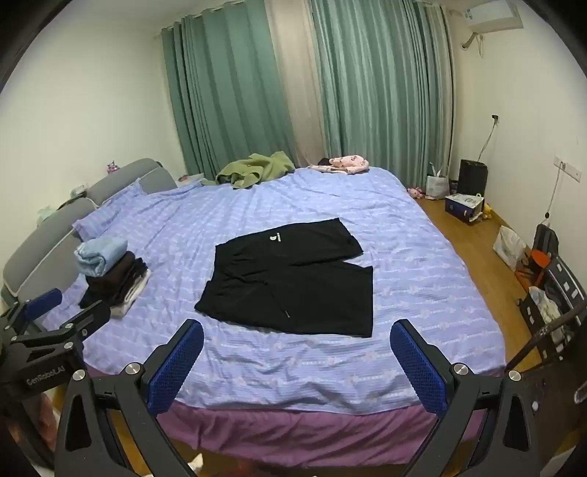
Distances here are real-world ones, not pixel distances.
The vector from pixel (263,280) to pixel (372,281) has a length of 33.2 centimeters.
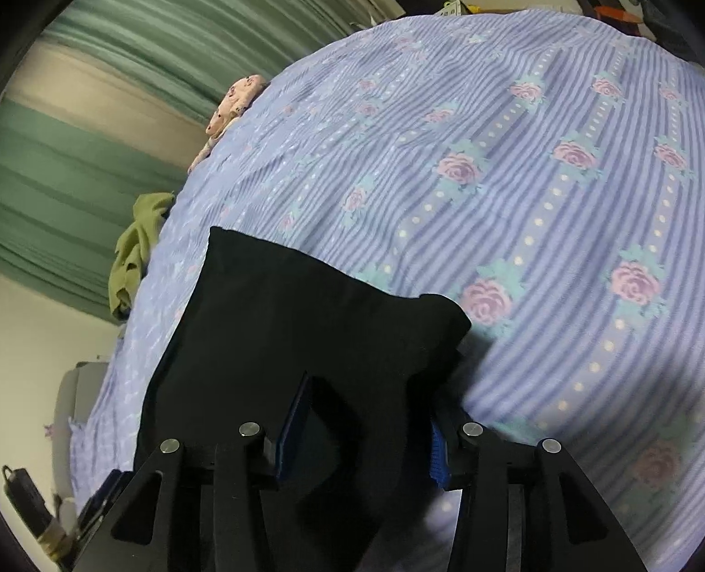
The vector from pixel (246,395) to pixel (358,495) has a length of 8.8 centimeters.
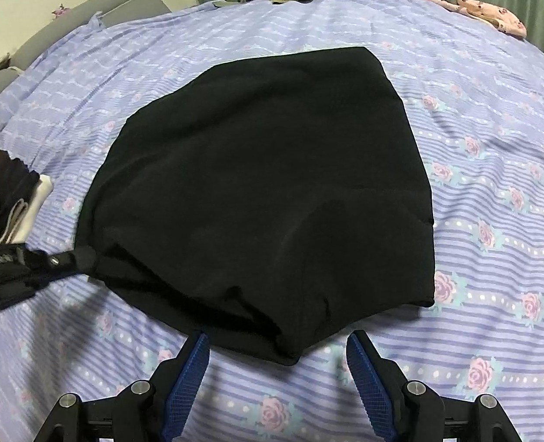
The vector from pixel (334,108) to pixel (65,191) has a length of 37.6 centimeters.
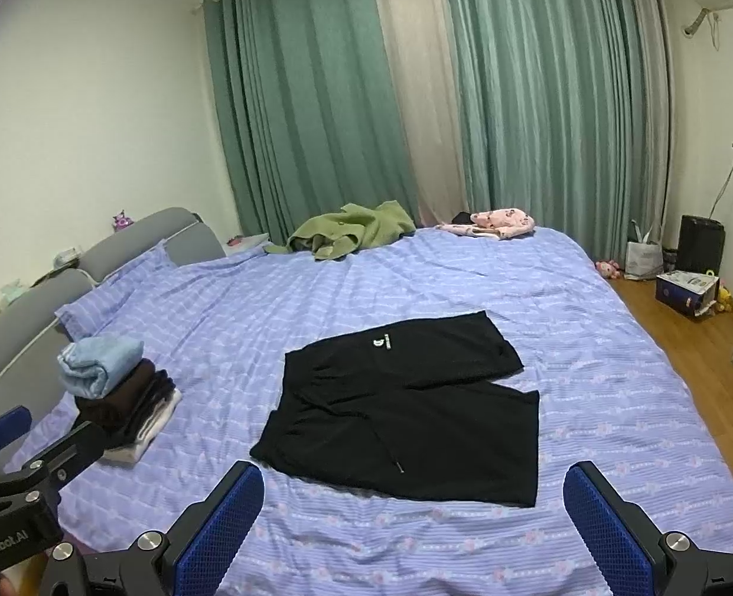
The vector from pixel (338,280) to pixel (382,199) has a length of 141.8 centimeters.
